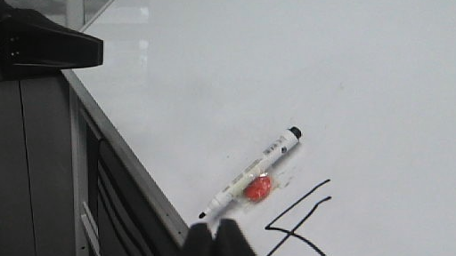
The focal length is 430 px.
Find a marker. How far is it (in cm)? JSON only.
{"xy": [288, 140], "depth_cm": 42.0}
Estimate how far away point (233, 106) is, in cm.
52.3
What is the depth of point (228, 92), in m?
0.543
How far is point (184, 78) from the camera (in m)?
0.616
